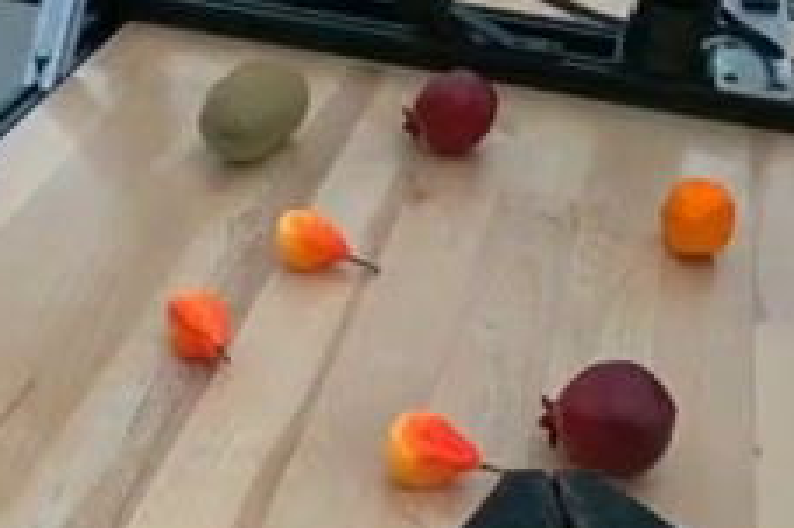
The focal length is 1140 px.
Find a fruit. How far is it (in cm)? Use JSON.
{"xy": [613, 414], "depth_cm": 44.0}
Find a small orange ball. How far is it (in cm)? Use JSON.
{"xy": [697, 208], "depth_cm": 57.7}
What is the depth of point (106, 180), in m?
0.604
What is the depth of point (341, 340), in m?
0.515
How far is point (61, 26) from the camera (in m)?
0.689
